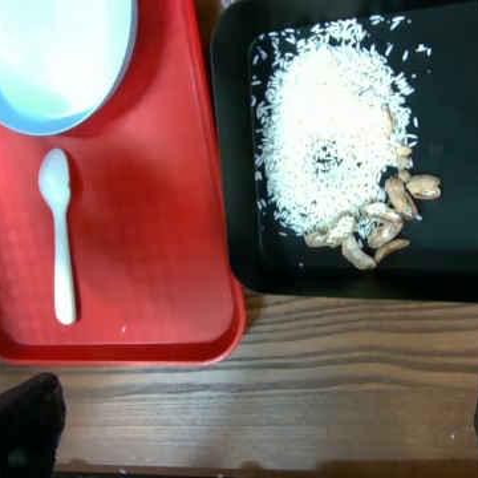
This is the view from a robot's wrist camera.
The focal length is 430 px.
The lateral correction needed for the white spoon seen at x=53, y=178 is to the left.
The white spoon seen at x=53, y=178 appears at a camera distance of 14.4 in.
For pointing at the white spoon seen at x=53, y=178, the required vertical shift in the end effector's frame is down.
